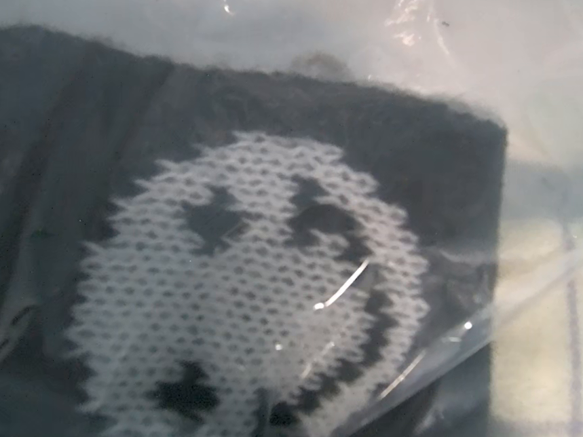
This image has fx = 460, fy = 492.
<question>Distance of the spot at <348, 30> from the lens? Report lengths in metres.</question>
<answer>0.146 m</answer>
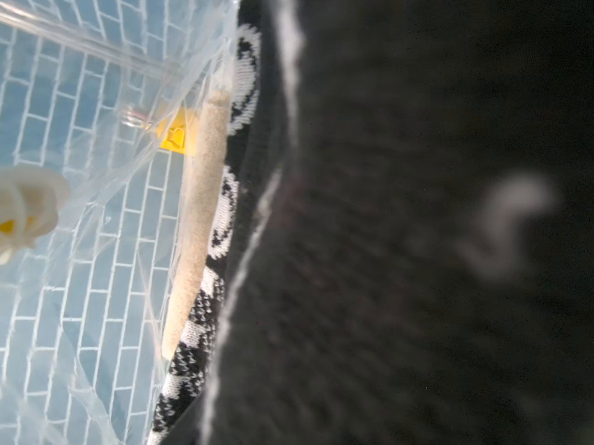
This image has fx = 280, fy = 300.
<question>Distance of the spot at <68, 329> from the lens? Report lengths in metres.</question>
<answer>0.638 m</answer>
